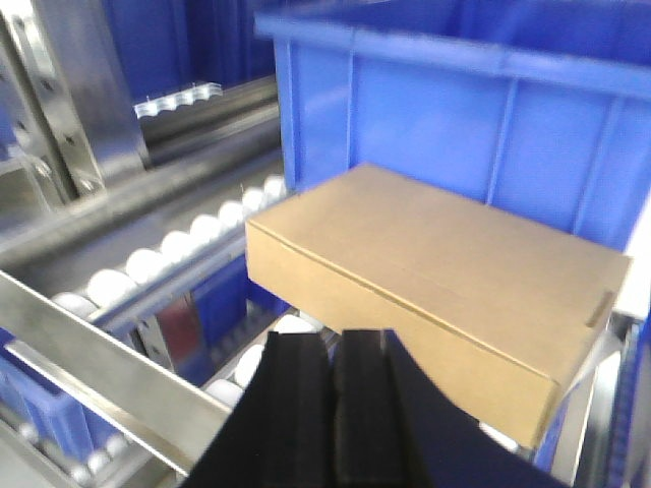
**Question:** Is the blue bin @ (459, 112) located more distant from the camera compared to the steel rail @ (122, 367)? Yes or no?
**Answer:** yes

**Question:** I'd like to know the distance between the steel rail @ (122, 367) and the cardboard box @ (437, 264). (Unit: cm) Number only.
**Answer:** 21.5

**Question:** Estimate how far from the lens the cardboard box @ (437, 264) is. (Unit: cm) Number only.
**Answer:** 33.4

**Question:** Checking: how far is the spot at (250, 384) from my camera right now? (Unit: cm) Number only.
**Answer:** 9.2

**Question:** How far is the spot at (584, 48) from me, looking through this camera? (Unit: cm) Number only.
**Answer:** 65.4

